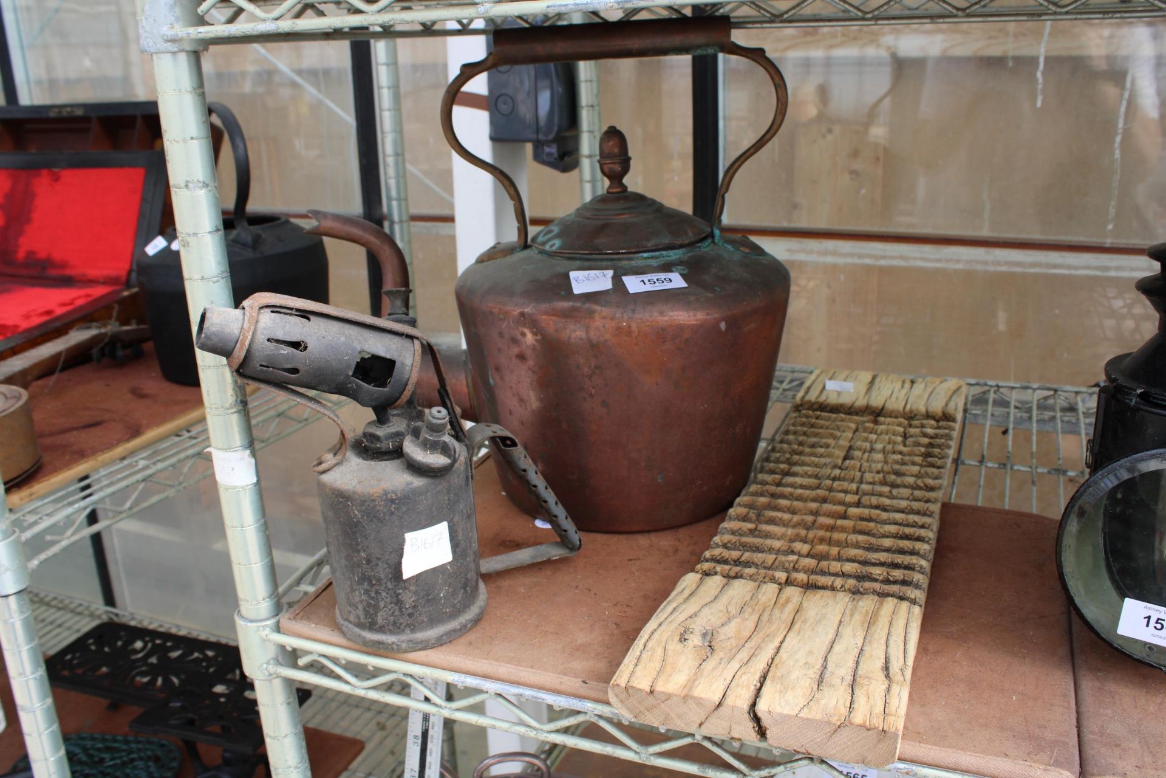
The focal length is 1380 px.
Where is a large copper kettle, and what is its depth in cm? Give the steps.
Location: (619, 346)
Endpoints: (595, 25), (637, 529)
Size in pixels = √((637 - 595)² + (529 - 25)²) = 506 px
Real size ≈ 39.2 cm
Depth = focal length × real size / size in pixels = 1380 × 39.2 / 506 = 106.9 cm
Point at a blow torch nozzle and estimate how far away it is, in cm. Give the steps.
Location: (313, 349)
Endpoints: (198, 323), (413, 370)
Size in pixels = √((413 - 198)² + (370 - 323)²) = 220 px
Real size ≈ 14.4 cm
Depth = focal length × real size / size in pixels = 1380 × 14.4 / 220 = 90.3 cm
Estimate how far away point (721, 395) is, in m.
1.072
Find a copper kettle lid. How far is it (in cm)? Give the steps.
Location: (619, 216)
Endpoints: (540, 230), (703, 220)
Size in pixels = √((703 - 540)² + (230 - 220)²) = 163 px
Real size ≈ 13.0 cm
Depth = focal length × real size / size in pixels = 1380 × 13.0 / 163 = 110.1 cm
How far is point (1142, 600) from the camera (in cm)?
91.6
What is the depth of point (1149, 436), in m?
0.923
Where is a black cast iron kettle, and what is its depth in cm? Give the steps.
Location: (246, 261)
Endpoints: (158, 360), (269, 215)
Size in pixels = √((269 - 158)² + (360 - 215)²) = 183 px
Real size ≈ 17.4 cm
Depth = focal length × real size / size in pixels = 1380 × 17.4 / 183 = 131.2 cm
